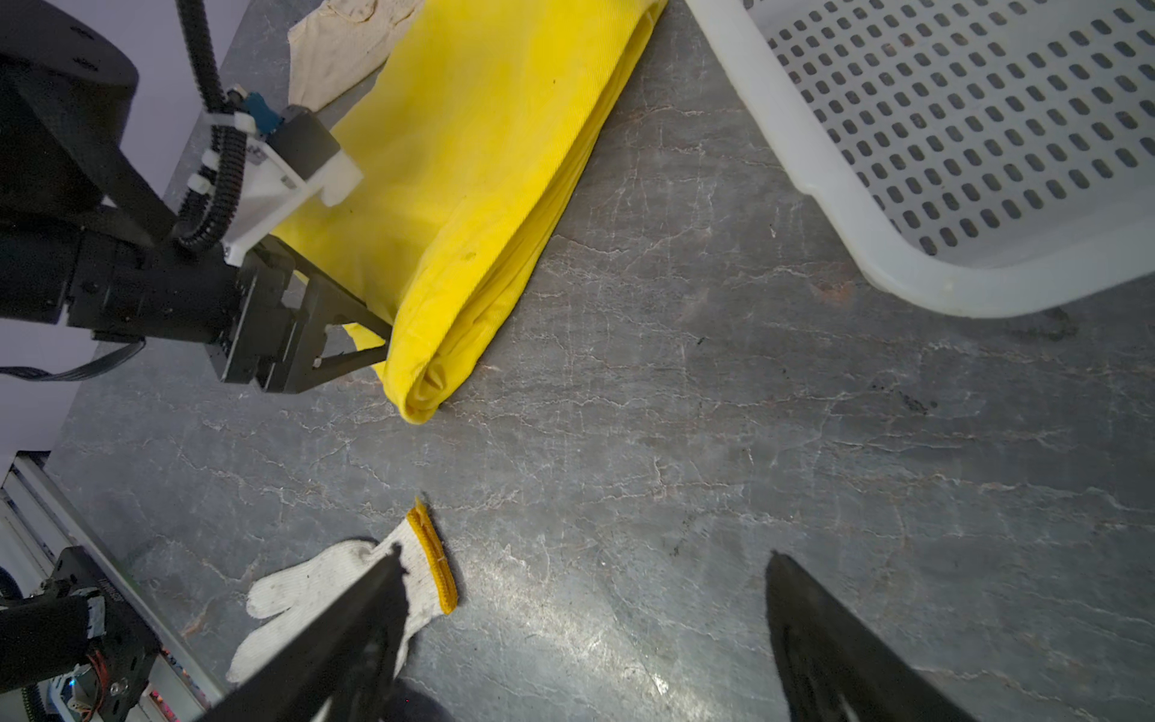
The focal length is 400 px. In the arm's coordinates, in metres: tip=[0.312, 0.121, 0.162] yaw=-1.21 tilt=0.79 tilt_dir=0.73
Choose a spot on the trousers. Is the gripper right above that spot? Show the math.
Trousers: pixel (488, 157)
Spot straight below the gripper: (670, 518)
Error right in the image ≈ -0.117 m
Error up in the image ≈ 0.236 m
Image right, in the arm's axes = (cos(yaw), sin(yaw)) = (cos(-1.21), sin(-1.21)) = (0.353, -0.936)
Image up, in the arm's axes = (-sin(yaw), cos(yaw)) = (0.936, 0.353)
Move = error right × image right + error up × image up = -0.117 × (0.353, -0.936) + 0.236 × (0.936, 0.353) = (0.180, 0.193) m
Goal = tip + move = (0.312, 0.121) + (0.180, 0.193) = (0.492, 0.314) m
Distance to move = √(0.180² + 0.193²) = 0.264 m
Lined up (within 0.02 m)? 0.264 ≥ 0.02, so no
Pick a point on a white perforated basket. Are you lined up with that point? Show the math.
White perforated basket: pixel (937, 157)
Spot straight below the gripper: (670, 518)
Error right in the image ≈ 0.153 m
Error up in the image ≈ 0.177 m
Image right, in the arm's axes = (cos(yaw), sin(yaw)) = (cos(-1.21), sin(-1.21)) = (0.353, -0.936)
Image up, in the arm's axes = (-sin(yaw), cos(yaw)) = (0.936, 0.353)
Move = error right × image right + error up × image up = 0.153 × (0.353, -0.936) + 0.177 × (0.936, 0.353) = (0.220, -0.081) m
Goal = tip + move = (0.312, 0.121) + (0.220, -0.081) = (0.532, 0.040) m
Distance to move = √(0.220² + (-0.081)²) = 0.234 m
Lined up (within 0.02 m)? 0.234 ≥ 0.02, so no
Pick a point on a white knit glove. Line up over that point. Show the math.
White knit glove: pixel (313, 594)
Spot straight below the gripper: (670, 518)
Error right in the image ≈ -0.266 m
Error up in the image ≈ -0.061 m
Image right, in the arm's axes = (cos(yaw), sin(yaw)) = (cos(-1.21), sin(-1.21)) = (0.353, -0.936)
Image up, in the arm's axes = (-sin(yaw), cos(yaw)) = (0.936, 0.353)
Move = error right × image right + error up × image up = -0.266 × (0.353, -0.936) + (-0.061) × (0.936, 0.353) = (-0.151, 0.227) m
Goal = tip + move = (0.312, 0.121) + (-0.151, 0.227) = (0.161, 0.348) m
Distance to move = √((-0.151)² + 0.227²) = 0.273 m
Lined up before the move (within 0.02 m)? 0.273 ≥ 0.02, so no
